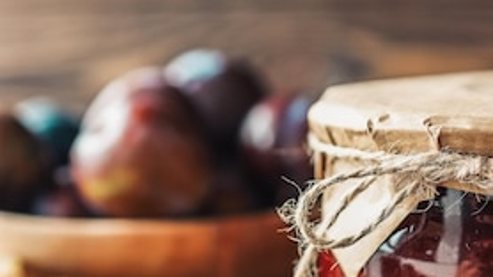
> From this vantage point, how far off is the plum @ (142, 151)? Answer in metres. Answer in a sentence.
In this image, the depth of the plum @ (142, 151) is roughly 0.567 metres.
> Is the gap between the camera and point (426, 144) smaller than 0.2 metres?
No.
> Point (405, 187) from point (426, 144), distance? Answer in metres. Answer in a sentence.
Point (426, 144) lies at a distance from point (405, 187) of about 0.011 metres.
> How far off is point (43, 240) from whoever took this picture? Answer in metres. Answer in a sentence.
The distance between the lens and point (43, 240) is 0.571 metres.
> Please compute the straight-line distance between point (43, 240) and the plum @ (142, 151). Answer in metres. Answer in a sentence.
The real-world distance between point (43, 240) and the plum @ (142, 151) is approximately 0.042 metres.
